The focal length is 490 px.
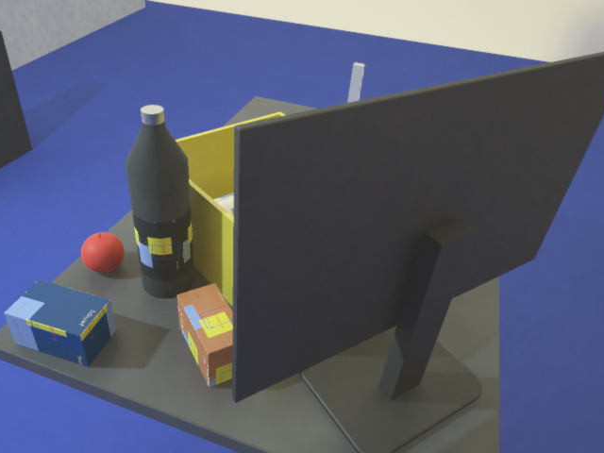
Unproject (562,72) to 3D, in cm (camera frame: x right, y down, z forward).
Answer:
(26.4, -15.6, 51.5)

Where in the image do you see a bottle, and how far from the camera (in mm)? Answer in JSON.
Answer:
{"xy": [160, 208], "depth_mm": 694}

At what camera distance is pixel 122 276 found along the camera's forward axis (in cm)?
83.0

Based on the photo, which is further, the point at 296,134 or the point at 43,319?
the point at 43,319

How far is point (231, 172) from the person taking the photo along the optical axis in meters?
1.009

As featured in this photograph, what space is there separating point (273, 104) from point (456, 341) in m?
0.946

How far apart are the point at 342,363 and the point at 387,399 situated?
0.261 ft

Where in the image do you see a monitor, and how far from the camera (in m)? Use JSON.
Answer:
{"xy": [397, 233], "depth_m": 0.507}

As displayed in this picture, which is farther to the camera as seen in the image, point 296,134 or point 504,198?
point 504,198

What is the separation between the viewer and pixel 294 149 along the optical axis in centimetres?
36.5

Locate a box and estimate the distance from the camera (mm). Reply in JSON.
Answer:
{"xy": [61, 322], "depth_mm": 656}

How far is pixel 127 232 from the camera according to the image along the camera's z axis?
3.047 ft

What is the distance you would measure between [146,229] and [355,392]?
37.7 centimetres

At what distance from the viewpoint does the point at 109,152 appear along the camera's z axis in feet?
8.478

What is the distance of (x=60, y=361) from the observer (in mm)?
682

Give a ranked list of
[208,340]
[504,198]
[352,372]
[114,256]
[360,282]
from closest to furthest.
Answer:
[360,282]
[504,198]
[208,340]
[352,372]
[114,256]

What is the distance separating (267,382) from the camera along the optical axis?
20.60 inches

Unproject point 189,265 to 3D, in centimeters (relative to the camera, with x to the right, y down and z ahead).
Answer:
(-18.4, 6.4, 79.3)

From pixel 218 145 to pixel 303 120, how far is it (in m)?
0.623

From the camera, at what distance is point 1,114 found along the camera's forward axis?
7.509 ft
